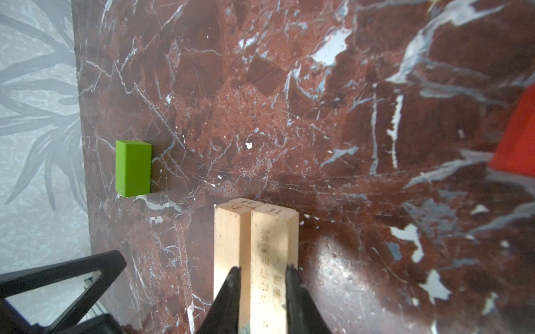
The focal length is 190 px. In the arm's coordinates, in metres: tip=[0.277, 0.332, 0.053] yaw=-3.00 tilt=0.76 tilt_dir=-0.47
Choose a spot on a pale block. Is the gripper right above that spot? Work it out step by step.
Pale block: at (274, 220)
Going straight down, the gripper lands at: (274, 263)
Offset right in the image: about -0.001 m
Offset up in the image: about 0.022 m
Image right, in the arm's axes = (cos(yaw), sin(yaw)) = (cos(-3.00), sin(-3.00)) = (-0.990, -0.141)
Image up, in the arm's axes = (-sin(yaw), cos(yaw)) = (0.141, -0.990)
Move = offset right * image right + offset up * image up = -0.001 * (-0.990, -0.141) + 0.022 * (0.141, -0.990) = (0.004, -0.022) m
Goal = tip + move = (0.277, 0.332) + (0.004, -0.022) = (0.281, 0.310) m
Length of the move = sqrt(0.004^2 + (-0.022)^2) = 0.022 m
Lined up (within 0.02 m)? 0.022 >= 0.02, so no
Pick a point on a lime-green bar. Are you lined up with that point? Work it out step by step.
Lime-green bar: at (132, 151)
Going straight down, the gripper lands at: (274, 263)
Offset right in the image: about -0.196 m
Offset up in the image: about 0.062 m
Image right, in the arm's axes = (cos(yaw), sin(yaw)) = (cos(-3.00), sin(-3.00)) = (-0.990, -0.141)
Image up, in the arm's axes = (-sin(yaw), cos(yaw)) = (0.141, -0.990)
Move = offset right * image right + offset up * image up = -0.196 * (-0.990, -0.141) + 0.062 * (0.141, -0.990) = (0.203, -0.034) m
Goal = tip + move = (0.277, 0.332) + (0.203, -0.034) = (0.480, 0.298) m
Length of the move = sqrt(0.203^2 + (-0.034)^2) = 0.206 m
Lined up (within 0.02 m)? 0.206 >= 0.02, so no
